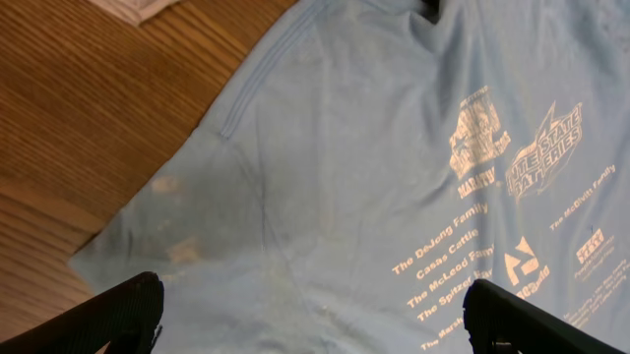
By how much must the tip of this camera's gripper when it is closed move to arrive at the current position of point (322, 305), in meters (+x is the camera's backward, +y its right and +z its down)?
(-0.182, 0.007, 0.077)

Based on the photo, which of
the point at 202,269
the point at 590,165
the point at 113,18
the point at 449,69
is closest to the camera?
the point at 113,18

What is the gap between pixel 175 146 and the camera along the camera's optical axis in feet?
0.755

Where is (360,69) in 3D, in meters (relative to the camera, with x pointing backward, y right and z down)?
(-0.257, 0.036, -0.087)

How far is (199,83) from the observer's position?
8.99 inches

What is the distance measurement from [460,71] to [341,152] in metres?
0.133

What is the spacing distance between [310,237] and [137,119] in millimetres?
156

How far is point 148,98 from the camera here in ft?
0.725

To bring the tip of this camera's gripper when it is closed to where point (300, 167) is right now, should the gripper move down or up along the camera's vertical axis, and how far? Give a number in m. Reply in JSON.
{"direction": "up", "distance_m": 0.042}

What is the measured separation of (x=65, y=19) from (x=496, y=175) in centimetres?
36.4

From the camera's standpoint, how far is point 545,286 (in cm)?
34.5

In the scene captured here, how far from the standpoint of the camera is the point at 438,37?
272mm

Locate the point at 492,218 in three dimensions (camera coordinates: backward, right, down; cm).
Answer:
(-30.9, 17.2, 4.0)

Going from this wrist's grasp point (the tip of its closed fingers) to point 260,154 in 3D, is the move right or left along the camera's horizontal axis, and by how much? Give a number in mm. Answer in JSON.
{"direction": "left", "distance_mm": 41}

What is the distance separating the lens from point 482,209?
0.999 feet

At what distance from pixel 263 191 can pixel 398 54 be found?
15.7 centimetres

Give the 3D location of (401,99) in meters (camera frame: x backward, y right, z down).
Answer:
(-0.267, 0.071, -0.065)

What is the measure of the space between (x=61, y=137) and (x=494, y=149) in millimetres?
351

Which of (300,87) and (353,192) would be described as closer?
(300,87)

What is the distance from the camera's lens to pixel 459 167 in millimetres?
293

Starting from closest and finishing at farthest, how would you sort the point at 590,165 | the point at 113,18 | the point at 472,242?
the point at 113,18 → the point at 472,242 → the point at 590,165

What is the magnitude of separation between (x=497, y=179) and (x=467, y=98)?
0.280 feet

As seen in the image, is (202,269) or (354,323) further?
(354,323)

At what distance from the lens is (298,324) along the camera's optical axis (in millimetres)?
275

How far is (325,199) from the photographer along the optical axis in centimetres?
26.1

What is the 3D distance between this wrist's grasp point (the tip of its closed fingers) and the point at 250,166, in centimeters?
16.2

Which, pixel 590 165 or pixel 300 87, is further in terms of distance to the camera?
pixel 590 165
